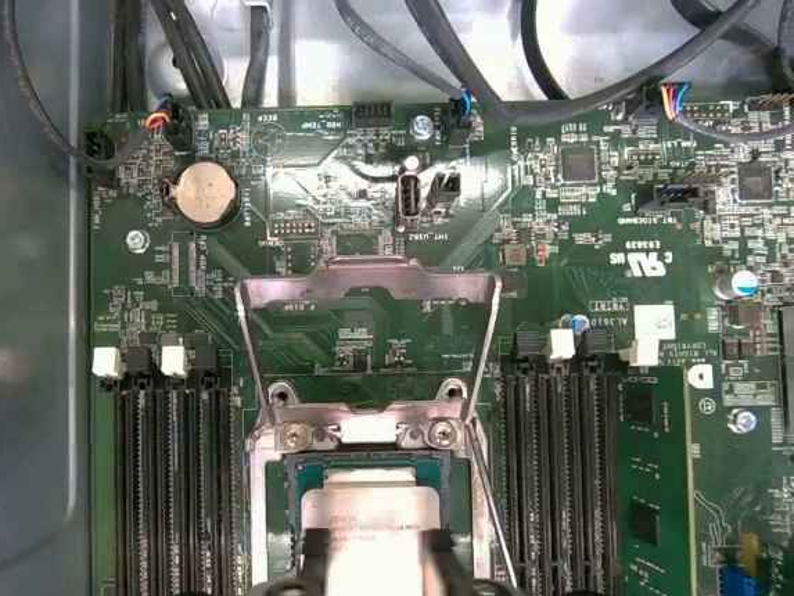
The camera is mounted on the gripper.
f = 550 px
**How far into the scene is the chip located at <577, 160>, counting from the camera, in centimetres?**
I'd say 18.0 cm.

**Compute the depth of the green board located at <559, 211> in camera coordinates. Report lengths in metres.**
That's 0.180 m.

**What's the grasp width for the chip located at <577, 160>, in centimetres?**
1.1 cm

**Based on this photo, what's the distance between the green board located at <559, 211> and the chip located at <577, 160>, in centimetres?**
It's about 1.8 cm.

